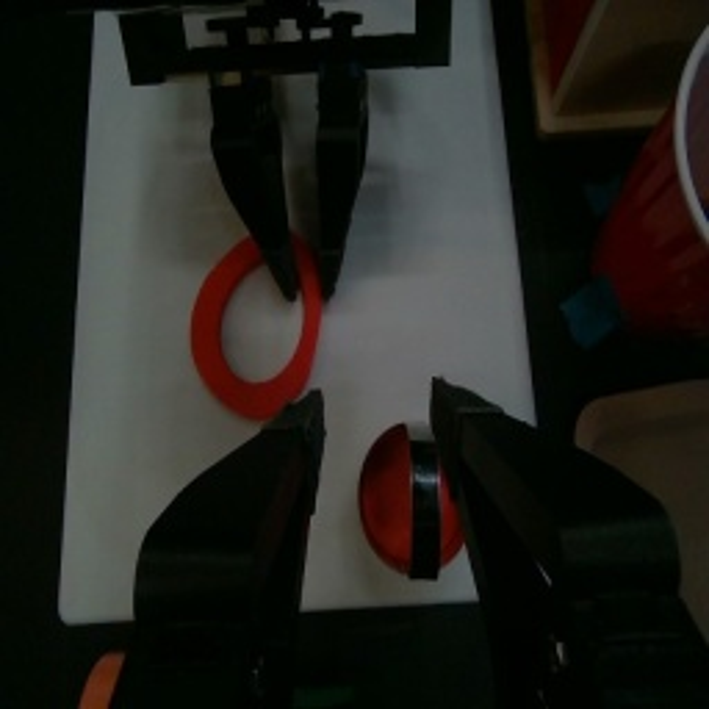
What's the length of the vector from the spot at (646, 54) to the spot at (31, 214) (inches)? Approximately 14.6 inches
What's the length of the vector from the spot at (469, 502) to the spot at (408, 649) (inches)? Approximately 5.3 inches
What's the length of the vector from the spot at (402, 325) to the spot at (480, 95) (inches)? Approximately 4.9 inches
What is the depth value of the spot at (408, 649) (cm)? Approximately 22.3 centimeters
